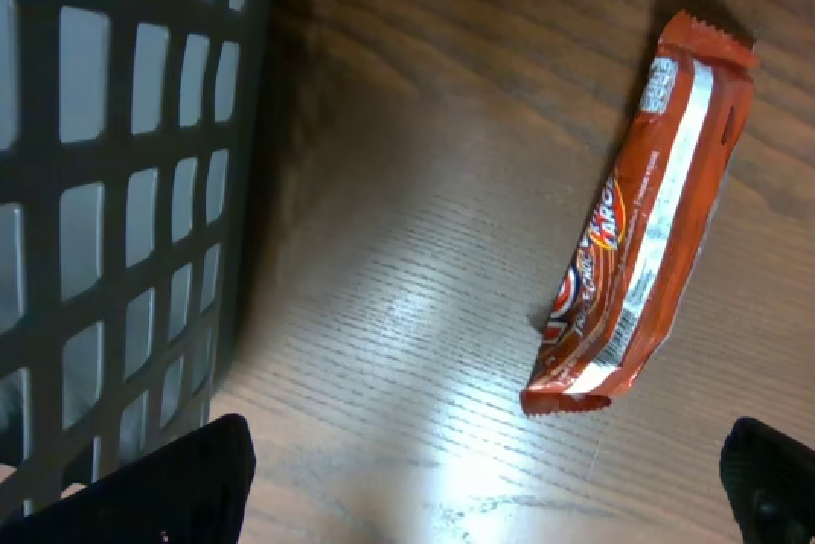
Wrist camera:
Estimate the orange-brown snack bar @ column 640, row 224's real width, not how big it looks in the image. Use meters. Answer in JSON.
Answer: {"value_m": 0.046}
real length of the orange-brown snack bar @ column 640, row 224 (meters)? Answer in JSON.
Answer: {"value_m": 0.166}
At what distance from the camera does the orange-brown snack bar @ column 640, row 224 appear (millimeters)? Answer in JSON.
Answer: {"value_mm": 193}
